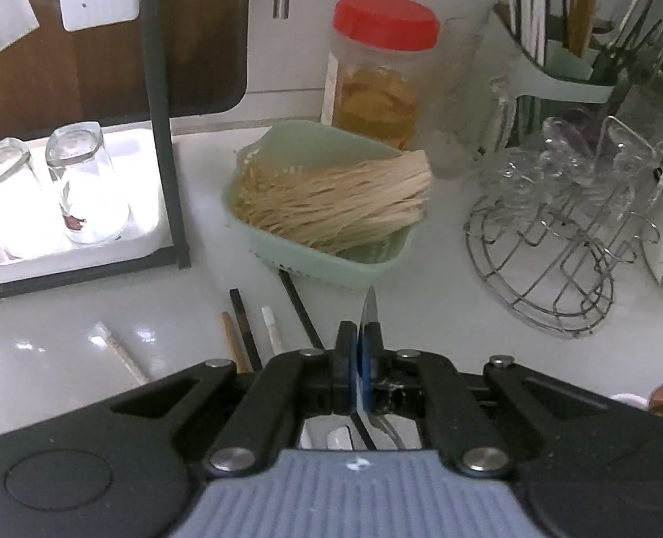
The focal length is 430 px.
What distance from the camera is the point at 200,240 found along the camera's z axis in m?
0.333

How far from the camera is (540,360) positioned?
31.0 centimetres

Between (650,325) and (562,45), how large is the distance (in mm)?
310

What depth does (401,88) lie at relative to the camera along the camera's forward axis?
33.1cm

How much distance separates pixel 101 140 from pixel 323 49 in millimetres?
227

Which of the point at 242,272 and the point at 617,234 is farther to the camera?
the point at 617,234

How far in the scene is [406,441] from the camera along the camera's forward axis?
259 mm

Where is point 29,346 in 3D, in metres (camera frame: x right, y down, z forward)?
(-0.218, 0.059, 0.251)

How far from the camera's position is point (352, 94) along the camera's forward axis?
1.095 ft

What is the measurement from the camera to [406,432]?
26.3 cm

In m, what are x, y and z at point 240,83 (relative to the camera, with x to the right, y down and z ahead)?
(-0.070, -0.139, 0.300)

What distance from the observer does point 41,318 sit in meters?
0.265

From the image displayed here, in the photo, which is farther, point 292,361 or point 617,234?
point 617,234

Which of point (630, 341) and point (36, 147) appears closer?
point (36, 147)

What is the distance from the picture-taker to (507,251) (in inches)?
14.75

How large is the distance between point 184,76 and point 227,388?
0.881ft

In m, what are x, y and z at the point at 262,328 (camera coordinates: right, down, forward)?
(-0.048, 0.041, 0.297)

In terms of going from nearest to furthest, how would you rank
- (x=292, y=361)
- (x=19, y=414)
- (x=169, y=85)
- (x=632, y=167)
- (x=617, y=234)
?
(x=292, y=361), (x=19, y=414), (x=169, y=85), (x=632, y=167), (x=617, y=234)

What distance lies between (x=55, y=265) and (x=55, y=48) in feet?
0.512

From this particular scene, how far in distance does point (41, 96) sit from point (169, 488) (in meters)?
0.309

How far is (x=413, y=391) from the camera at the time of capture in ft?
0.314

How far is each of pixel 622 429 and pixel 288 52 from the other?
0.401 metres

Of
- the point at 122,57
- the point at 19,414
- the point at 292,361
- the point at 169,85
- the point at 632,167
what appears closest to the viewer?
the point at 292,361
